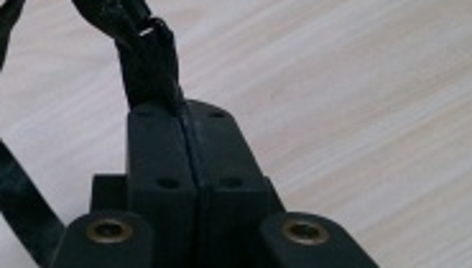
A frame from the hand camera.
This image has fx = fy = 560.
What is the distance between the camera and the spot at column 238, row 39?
285 mm
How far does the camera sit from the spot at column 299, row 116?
270 mm
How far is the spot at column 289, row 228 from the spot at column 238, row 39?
213 mm
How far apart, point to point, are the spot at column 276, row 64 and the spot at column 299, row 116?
30 mm
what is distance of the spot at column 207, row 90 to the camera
268 mm
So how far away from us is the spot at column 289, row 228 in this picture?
81 mm
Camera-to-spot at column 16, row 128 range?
244 mm
